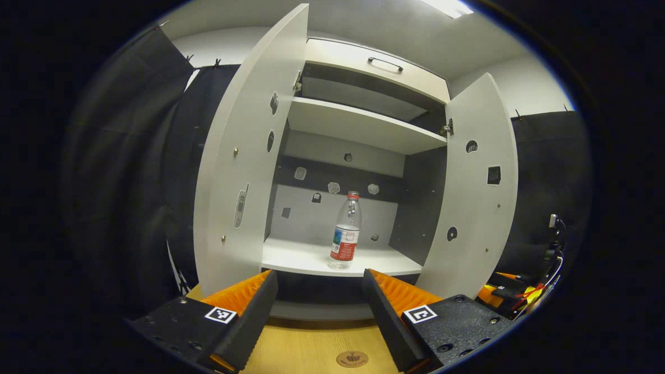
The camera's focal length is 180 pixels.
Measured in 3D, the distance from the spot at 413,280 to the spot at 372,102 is 27.1 inches.
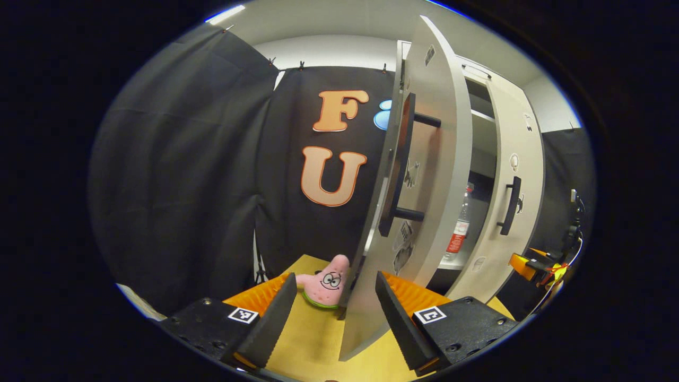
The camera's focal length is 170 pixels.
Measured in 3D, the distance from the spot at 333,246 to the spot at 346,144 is 20.1 inches.
